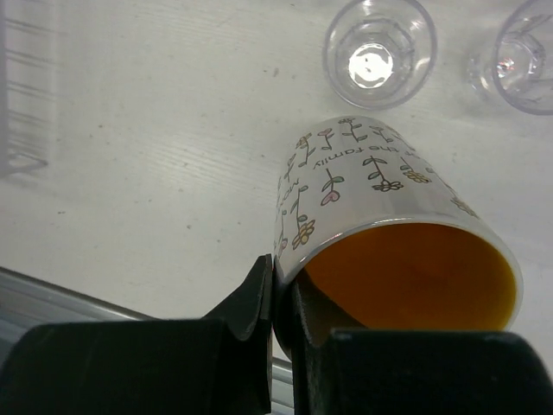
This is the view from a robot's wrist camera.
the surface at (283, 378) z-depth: 0.347 m
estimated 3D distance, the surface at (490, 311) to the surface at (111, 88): 0.321 m
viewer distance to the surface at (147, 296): 0.351 m
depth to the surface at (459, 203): 0.118 m
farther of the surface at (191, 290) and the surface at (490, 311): the surface at (191, 290)
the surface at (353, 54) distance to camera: 0.255 m
